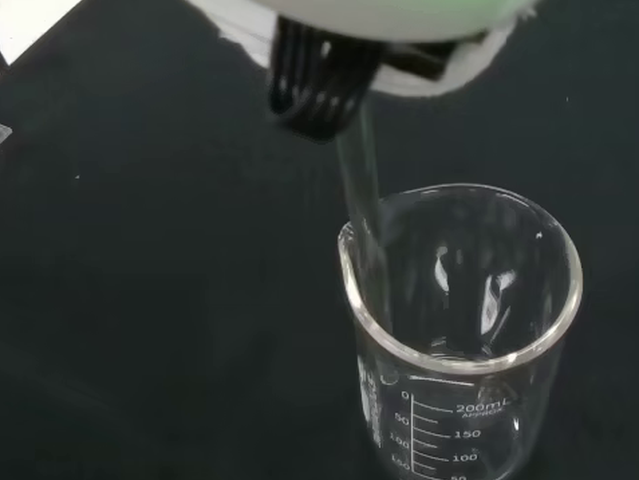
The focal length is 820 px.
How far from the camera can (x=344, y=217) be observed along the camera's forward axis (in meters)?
0.388

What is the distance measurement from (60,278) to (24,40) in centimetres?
154.3

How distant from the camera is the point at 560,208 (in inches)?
14.91

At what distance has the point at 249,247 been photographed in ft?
1.257

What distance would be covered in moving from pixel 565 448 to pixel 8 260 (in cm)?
26.5

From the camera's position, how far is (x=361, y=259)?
0.844 ft

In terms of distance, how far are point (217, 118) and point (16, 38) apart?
151.1 centimetres

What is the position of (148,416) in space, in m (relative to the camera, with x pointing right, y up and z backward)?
(-0.070, -0.072, -0.331)

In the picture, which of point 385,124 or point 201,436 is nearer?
point 201,436

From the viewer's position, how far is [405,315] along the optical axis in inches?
11.18

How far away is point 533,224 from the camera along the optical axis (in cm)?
25.2

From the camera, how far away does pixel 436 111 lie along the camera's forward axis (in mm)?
428

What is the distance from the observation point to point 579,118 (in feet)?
1.359

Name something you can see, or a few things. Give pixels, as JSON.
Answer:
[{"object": "beaker", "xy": [464, 343]}, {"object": "rod", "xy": [370, 200]}]

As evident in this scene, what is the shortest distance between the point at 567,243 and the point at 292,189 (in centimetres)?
18.5

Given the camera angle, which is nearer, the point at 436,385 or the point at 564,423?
the point at 436,385

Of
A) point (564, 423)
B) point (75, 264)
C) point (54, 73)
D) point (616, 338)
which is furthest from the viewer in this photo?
point (54, 73)

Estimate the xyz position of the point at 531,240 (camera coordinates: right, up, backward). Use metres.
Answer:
(0.065, 0.000, -0.255)
